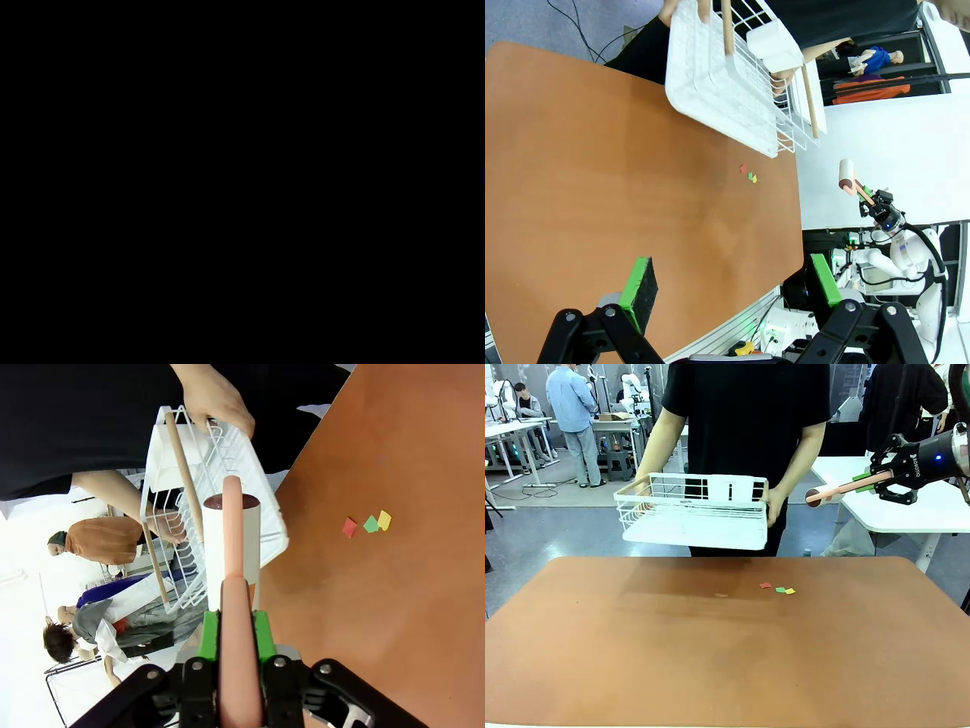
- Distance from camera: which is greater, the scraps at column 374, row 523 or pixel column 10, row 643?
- Pixel column 10, row 643
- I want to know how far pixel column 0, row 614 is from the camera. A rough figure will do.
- 3.4 meters
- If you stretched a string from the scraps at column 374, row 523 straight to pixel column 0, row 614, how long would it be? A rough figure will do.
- 5.0 meters
